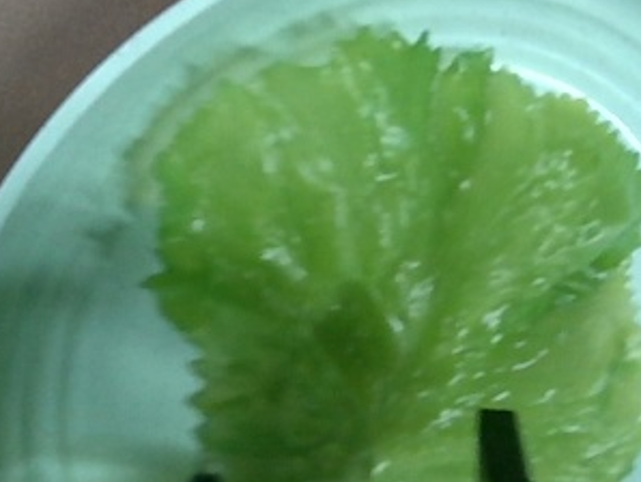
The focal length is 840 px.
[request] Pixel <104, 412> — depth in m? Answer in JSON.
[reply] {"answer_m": 0.162}
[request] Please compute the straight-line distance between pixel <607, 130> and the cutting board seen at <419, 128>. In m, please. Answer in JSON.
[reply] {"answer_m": null}
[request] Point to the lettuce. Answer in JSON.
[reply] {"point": [394, 291]}
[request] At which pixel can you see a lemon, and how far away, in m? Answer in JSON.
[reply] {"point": null, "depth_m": null}
